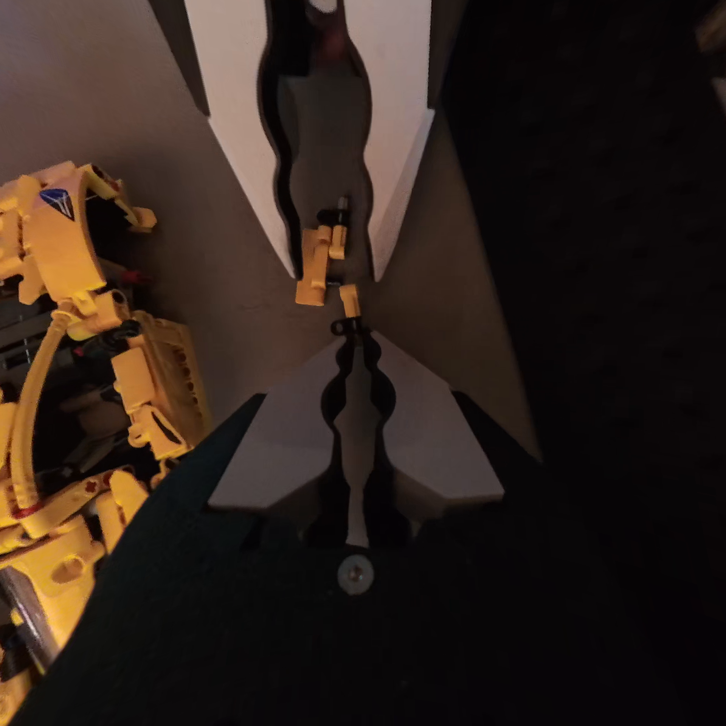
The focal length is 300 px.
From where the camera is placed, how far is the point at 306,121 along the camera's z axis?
0.545 ft

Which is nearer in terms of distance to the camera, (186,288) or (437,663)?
(437,663)

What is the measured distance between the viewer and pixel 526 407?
145 mm

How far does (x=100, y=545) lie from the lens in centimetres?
11.5

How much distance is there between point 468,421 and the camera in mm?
85

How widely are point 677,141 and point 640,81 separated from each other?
0.099 ft

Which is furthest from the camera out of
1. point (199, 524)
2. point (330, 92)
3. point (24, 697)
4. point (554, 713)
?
point (330, 92)

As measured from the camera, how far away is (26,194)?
14.1 cm

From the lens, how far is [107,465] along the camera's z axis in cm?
13.8

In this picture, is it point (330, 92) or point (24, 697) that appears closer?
point (24, 697)

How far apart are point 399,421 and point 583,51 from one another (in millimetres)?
177

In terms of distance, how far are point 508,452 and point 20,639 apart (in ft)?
0.640

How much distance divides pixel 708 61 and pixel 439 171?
119mm

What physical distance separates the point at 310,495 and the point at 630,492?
0.131 meters

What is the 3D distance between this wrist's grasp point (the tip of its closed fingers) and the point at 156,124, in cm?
17.5

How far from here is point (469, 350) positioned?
0.150 meters

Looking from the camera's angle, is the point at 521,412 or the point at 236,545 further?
the point at 521,412

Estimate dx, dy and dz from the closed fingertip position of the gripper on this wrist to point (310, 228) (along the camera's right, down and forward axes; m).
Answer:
(-0.028, -0.057, 0.010)

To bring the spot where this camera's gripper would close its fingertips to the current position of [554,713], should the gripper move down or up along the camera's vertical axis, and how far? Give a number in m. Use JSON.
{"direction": "down", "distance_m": 0.057}

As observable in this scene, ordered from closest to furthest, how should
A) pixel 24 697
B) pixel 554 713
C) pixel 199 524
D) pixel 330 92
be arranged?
pixel 554 713
pixel 199 524
pixel 24 697
pixel 330 92

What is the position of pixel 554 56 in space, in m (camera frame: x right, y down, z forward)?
(0.083, -0.132, 0.132)

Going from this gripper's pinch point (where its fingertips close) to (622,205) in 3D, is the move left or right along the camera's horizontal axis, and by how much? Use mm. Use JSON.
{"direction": "right", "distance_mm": 107}

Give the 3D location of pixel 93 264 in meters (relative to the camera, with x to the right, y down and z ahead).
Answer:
(-0.109, -0.040, 0.124)

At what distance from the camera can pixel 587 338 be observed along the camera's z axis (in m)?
0.125

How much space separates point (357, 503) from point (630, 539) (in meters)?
0.113

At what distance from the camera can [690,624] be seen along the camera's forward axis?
0.115 meters

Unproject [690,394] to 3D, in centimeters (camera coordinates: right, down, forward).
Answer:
(12.7, 1.2, 11.9)
